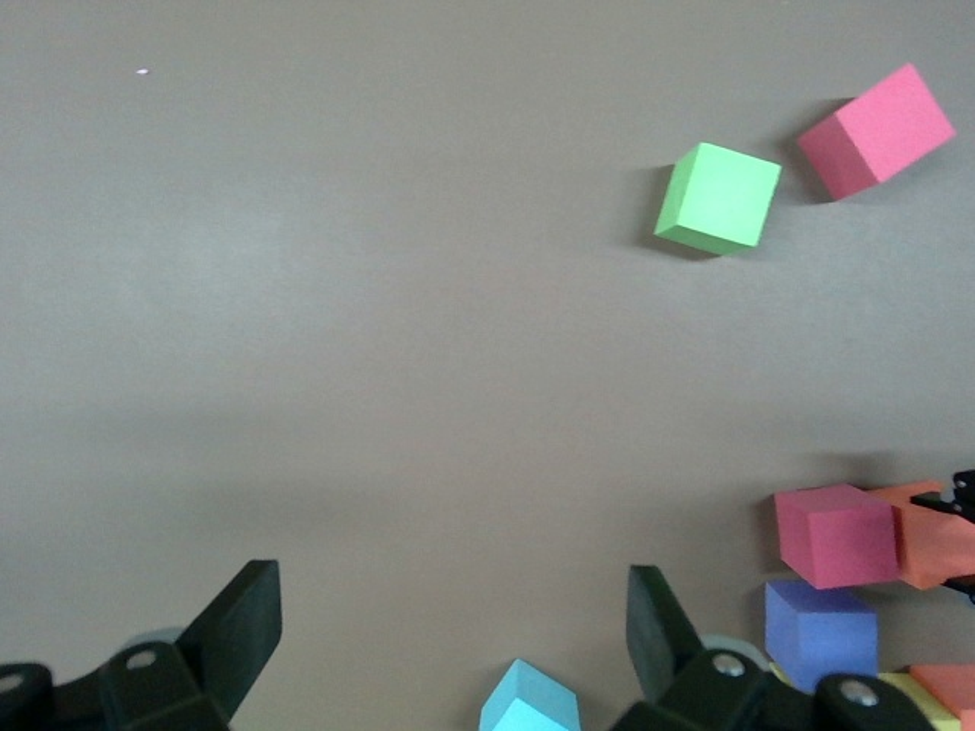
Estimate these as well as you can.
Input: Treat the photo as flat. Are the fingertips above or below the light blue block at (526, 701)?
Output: above
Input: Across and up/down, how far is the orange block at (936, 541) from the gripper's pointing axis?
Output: 327 mm right and 81 mm down
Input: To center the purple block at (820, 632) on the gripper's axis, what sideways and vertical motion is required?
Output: 257 mm right and 158 mm down
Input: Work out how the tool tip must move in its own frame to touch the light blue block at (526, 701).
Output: 37 mm right, 223 mm down and 279 mm forward
